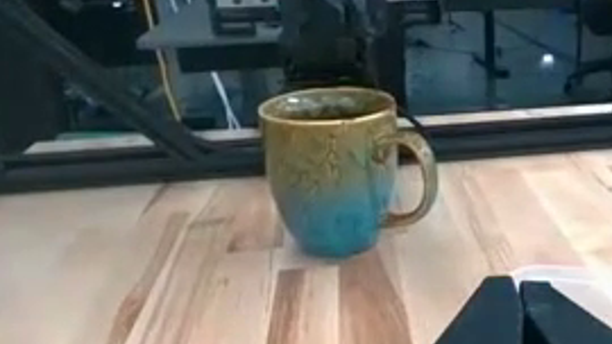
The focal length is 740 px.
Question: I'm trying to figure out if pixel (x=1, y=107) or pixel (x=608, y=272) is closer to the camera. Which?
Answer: Pixel (x=608, y=272).

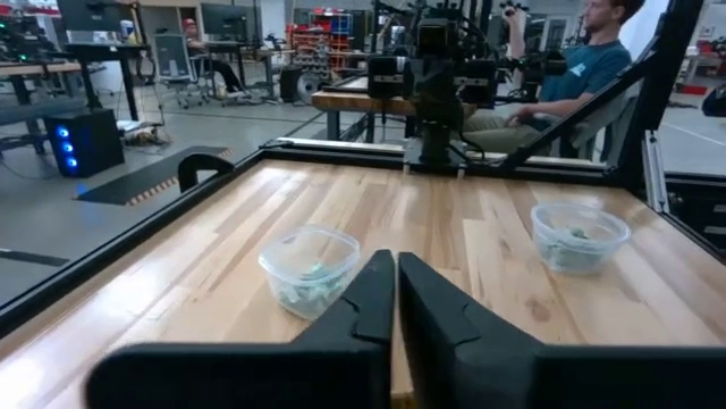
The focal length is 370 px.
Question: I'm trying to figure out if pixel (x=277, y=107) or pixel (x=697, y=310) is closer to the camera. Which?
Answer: Pixel (x=697, y=310).

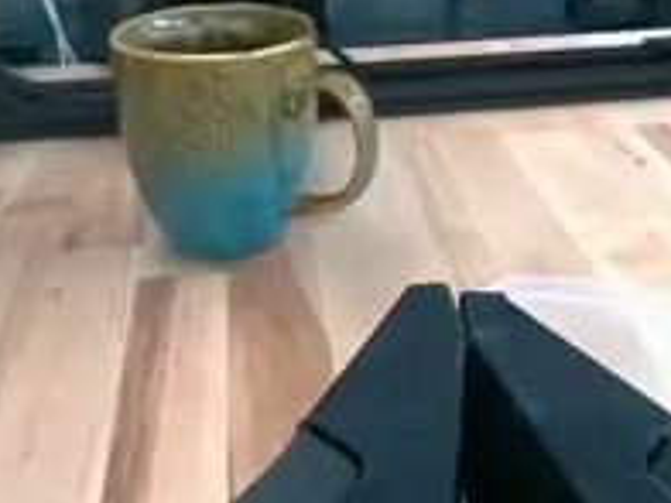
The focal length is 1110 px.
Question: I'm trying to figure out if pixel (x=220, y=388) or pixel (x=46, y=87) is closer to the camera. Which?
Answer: Pixel (x=220, y=388).

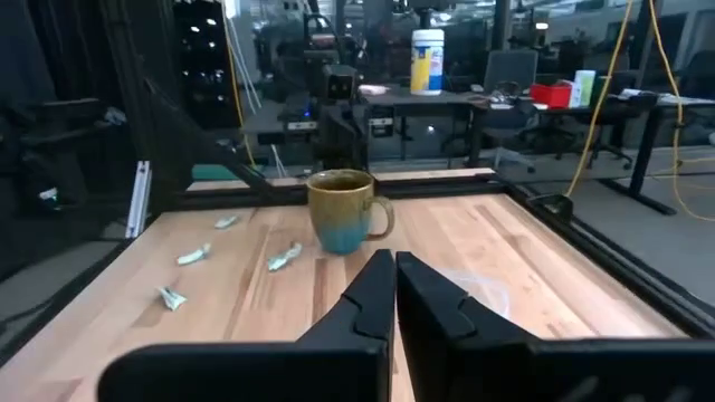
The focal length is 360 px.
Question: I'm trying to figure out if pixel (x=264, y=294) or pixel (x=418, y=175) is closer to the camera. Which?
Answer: Pixel (x=264, y=294).

